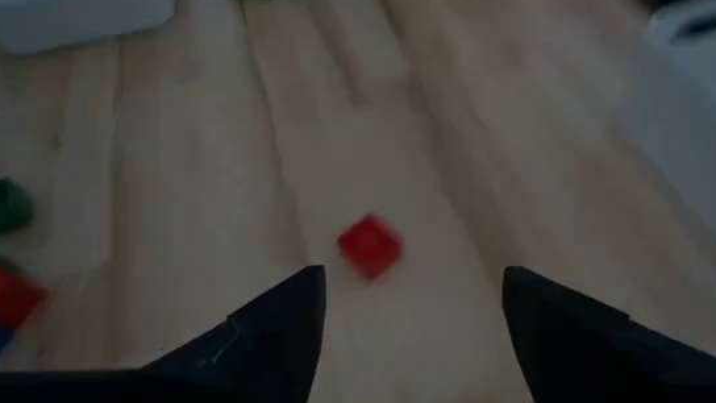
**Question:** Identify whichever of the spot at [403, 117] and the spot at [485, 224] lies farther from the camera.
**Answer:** The spot at [403, 117]

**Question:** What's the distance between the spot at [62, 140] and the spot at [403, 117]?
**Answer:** 30.5 centimetres

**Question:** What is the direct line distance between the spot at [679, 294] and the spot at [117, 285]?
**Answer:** 37.5 centimetres

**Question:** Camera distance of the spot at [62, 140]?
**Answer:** 39.3 centimetres

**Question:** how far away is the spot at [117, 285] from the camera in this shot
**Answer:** 30.6 centimetres

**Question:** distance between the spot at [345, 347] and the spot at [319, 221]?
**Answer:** 9.4 centimetres

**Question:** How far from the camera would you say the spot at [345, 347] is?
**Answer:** 26.3 centimetres

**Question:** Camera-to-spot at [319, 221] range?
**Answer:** 31.5 centimetres

